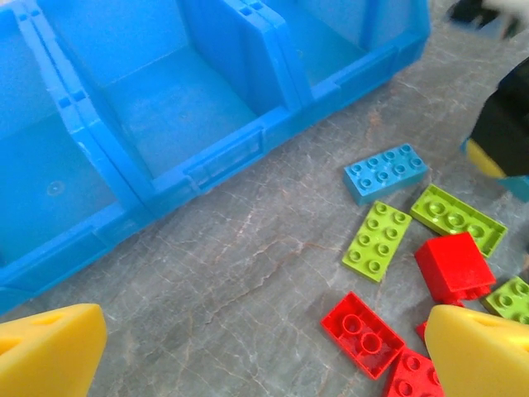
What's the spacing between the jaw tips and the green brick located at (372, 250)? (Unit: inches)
7.3 in
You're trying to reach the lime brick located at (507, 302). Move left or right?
right
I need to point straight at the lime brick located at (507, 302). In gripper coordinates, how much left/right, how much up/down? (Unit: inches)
6.8 in right and 3.7 in down
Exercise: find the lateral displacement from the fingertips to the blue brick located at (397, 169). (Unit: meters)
0.114 m right
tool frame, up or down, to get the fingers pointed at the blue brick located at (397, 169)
down
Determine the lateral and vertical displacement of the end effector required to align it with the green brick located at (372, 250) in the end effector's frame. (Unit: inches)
3.4 in right and 3.0 in down
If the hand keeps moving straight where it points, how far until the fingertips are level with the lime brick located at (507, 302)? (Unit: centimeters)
10.7 cm
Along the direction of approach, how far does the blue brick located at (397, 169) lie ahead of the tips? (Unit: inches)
7.6 in
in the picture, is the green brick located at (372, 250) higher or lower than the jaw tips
higher
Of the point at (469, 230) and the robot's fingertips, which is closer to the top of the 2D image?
the point at (469, 230)
